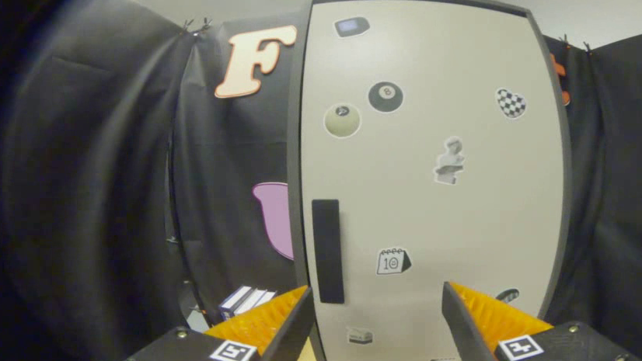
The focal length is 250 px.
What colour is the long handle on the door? The handle is black.
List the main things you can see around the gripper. Cabinet door, handle, stickers, dark curtains, letter F
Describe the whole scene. A gripper with two orange-padded fingers faces a pale door with a dark frame and an upright handle on its left side. Several stickers are scattered over the door, including an 8-ball and a calendar page. Dark cloth hangs on both sides, with decorative shapes such as a large letter F on the left.
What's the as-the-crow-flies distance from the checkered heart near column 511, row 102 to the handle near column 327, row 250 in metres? 0.302 m
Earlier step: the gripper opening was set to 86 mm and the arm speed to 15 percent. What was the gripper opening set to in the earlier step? The gripper opening was set to 86 mm.
